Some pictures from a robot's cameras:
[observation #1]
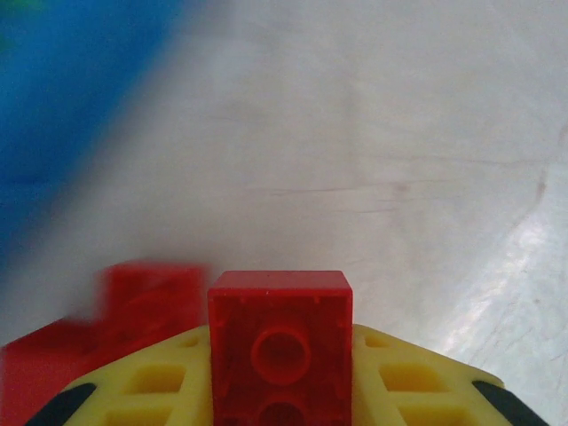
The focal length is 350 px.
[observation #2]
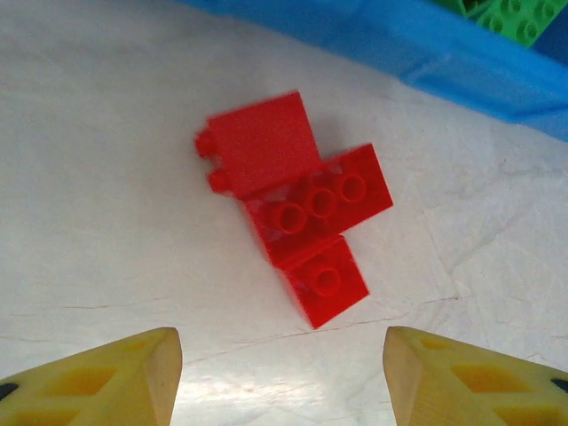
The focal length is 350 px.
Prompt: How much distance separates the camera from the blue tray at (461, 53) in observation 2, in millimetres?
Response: Approximately 129 millimeters

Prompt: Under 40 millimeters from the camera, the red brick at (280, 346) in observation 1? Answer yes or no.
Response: No

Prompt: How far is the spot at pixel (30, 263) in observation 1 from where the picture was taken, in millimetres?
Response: Approximately 146 millimeters

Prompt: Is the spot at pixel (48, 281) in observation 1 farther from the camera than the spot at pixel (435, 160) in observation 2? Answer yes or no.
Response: No

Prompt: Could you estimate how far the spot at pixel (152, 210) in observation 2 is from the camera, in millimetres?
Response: Approximately 152 millimeters

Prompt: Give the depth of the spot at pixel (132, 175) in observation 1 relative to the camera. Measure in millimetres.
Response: Approximately 143 millimeters

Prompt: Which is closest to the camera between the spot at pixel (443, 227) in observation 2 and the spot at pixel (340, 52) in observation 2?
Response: The spot at pixel (340, 52) in observation 2

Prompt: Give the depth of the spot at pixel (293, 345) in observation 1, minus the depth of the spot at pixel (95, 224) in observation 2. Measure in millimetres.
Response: -72 millimeters

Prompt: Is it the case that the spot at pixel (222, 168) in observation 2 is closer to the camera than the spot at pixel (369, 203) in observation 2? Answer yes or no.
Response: Yes

